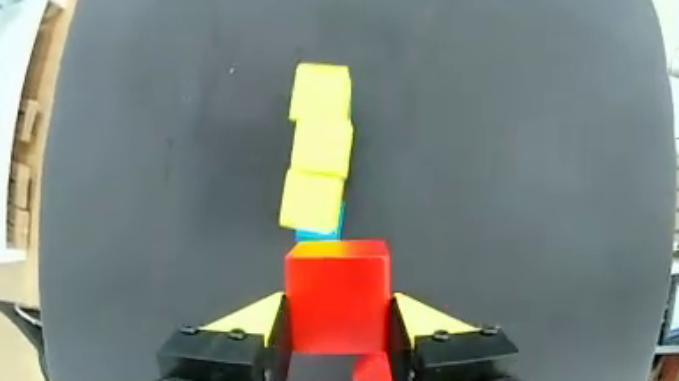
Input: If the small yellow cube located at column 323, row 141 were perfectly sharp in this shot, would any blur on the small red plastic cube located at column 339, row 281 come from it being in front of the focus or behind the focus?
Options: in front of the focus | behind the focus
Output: in front of the focus
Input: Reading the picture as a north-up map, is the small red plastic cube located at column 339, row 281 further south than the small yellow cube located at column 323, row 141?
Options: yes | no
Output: yes
